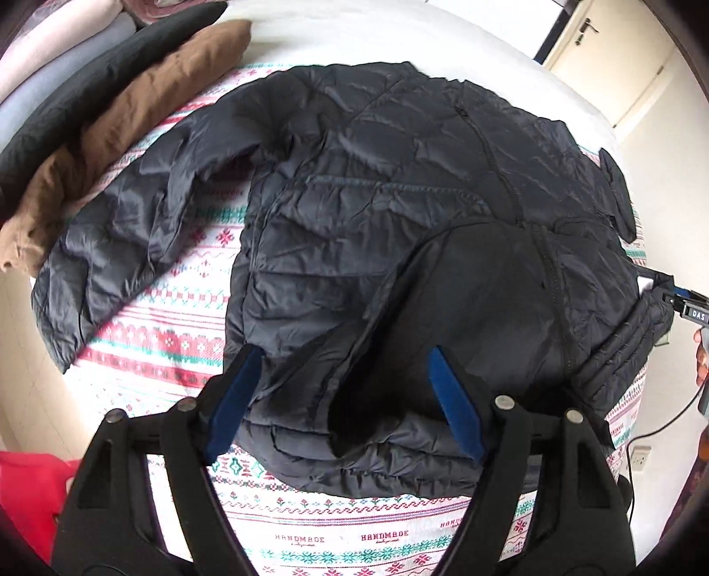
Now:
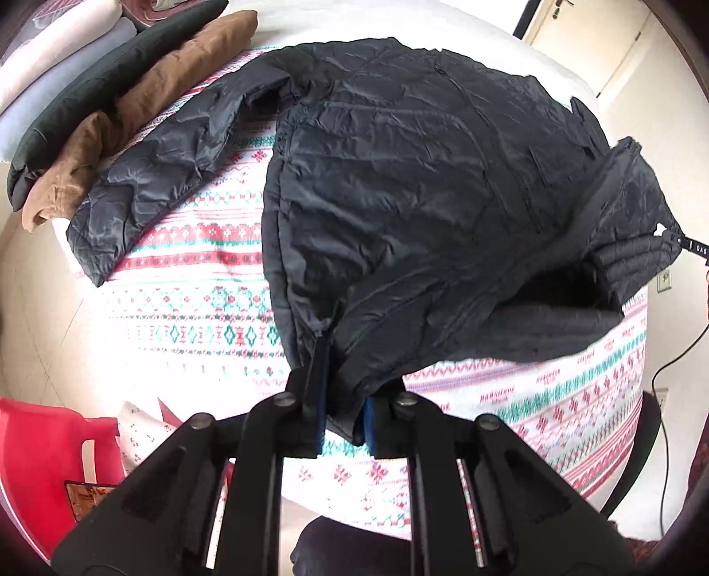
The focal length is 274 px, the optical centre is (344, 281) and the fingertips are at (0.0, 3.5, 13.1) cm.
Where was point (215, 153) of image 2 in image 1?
[168, 242]
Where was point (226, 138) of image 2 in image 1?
[181, 221]
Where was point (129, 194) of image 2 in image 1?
[84, 274]
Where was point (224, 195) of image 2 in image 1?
[182, 291]
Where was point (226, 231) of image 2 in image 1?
[183, 342]
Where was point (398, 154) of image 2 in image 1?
[395, 264]
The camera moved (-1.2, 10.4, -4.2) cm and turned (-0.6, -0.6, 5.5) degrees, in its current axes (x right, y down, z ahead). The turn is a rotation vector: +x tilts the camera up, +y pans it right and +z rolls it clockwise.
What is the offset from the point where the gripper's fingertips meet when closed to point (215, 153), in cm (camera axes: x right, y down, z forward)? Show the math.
In image 1: (168, 242)
Lens distortion: too large to triangulate
Depth by eye ≈ 22.8 cm
Right of the camera ≈ -12.8 cm
Down from the camera ≈ -12.6 cm
Offset = (right, down, depth) - fingertips = (-12.8, -12.6, 22.8) - (0.0, 3.5, 13.1) = (-12.8, -16.1, 9.7) cm
Between the fingers? no
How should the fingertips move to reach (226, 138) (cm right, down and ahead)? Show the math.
In image 1: (181, 221)
Lens distortion: too large to triangulate
Depth by eye ≈ 22.8 cm
Right of the camera ≈ -11.7 cm
Down from the camera ≈ -14.2 cm
Offset = (right, down, depth) - fingertips = (-11.7, -14.2, 22.8) - (0.0, 3.5, 13.1) = (-11.7, -17.7, 9.7) cm
Between the fingers? no
